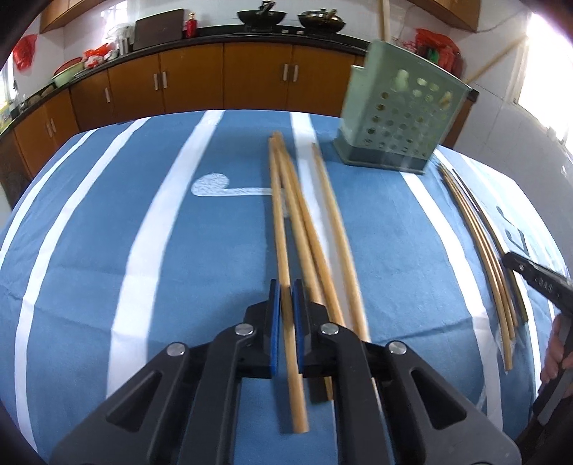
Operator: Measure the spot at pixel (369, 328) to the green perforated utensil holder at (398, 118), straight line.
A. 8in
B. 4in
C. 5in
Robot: A. 8in
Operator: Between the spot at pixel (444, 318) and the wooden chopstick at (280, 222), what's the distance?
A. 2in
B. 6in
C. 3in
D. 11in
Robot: B. 6in
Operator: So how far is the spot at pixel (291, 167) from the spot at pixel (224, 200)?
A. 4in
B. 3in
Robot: B. 3in
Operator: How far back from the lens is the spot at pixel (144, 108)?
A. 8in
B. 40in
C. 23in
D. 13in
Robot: B. 40in
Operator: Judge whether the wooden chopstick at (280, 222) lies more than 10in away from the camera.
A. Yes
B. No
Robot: B. No
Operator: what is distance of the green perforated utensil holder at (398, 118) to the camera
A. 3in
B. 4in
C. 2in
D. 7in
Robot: D. 7in
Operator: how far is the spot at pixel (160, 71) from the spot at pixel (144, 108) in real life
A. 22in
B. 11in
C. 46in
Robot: B. 11in
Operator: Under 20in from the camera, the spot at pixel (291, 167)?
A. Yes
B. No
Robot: A. Yes
